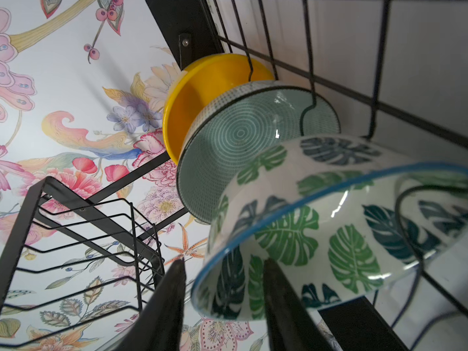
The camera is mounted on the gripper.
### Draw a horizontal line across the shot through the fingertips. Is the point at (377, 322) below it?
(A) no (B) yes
(B) yes

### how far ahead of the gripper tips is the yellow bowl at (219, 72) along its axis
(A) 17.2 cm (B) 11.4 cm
(B) 11.4 cm

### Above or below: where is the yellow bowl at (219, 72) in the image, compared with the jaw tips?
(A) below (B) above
(B) above

